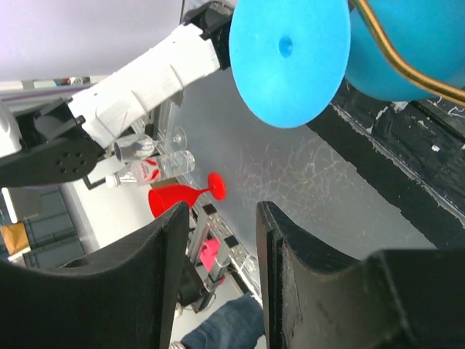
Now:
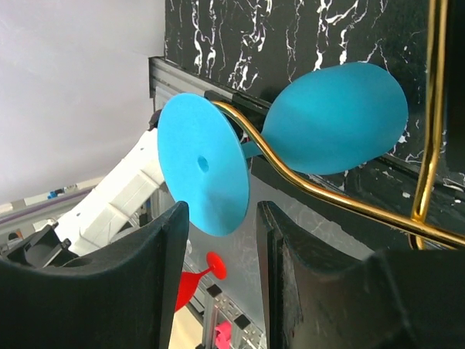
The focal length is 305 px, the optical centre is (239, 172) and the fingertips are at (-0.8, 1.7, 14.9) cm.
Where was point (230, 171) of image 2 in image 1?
[320, 57]
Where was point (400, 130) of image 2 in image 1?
out of view
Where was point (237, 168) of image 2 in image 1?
[333, 52]
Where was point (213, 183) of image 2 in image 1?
[293, 71]
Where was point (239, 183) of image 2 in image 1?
[329, 71]
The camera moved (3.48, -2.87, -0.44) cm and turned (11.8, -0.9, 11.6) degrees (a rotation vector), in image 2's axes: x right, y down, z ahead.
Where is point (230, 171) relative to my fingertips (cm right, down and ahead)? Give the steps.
Match in image 1: (320, 57)
Lens distortion: small
Corrected for the turn = (320, 57) rotated by (-11.8, 0.9, -11.6) degrees = (303, 110)
Parallax in x = 303 − 230 = 73 px
Pixels from centre = 303 − 239 = 64 px
Depth = (focal length × move right − pixels from centre × move ahead) ÷ parallax = (305 × 3.48 − 64 × (-0.44)) ÷ 73 = (1061.4 − (-28.16)) ÷ 73 = 1089.56 ÷ 73 = 14.9 cm
Right of the camera = (x − centre x) × depth ÷ focal length = (230 − 239) × 14.9 ÷ 305 = -0.4 cm
Down from the camera = (y − centre y) × depth ÷ focal length = (171 − 172) × 14.9 ÷ 305 = 0.0 cm
Offset = (right, down, depth) − fingertips = (-0.4, 0.0, 14.9) − (-0.8, 1.7, 14.9) = (0.4, -1.7, 0.0) cm
Is that point where the fingertips would close? maybe
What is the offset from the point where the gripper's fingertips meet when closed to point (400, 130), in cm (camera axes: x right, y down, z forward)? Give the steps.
Match in image 1: out of view, so can't triangulate
Depth by eye ≈ 22.3 cm
Right of the camera ≈ 11.9 cm
Down from the camera ≈ -3.2 cm
Offset = (right, down, depth) − fingertips = (11.9, -3.2, 22.3) − (-0.8, 1.7, 14.9) = (12.7, -4.9, 7.4) cm
Is that point where the fingertips would close? no
